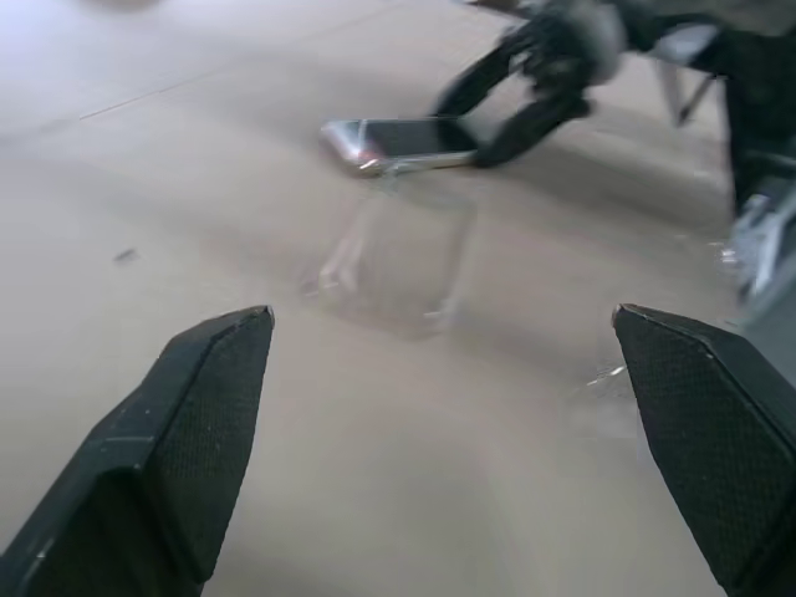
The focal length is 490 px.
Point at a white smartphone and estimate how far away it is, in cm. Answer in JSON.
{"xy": [371, 146], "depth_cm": 30.0}
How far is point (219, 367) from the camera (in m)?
0.073
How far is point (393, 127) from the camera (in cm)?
31.9
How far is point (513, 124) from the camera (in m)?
0.306
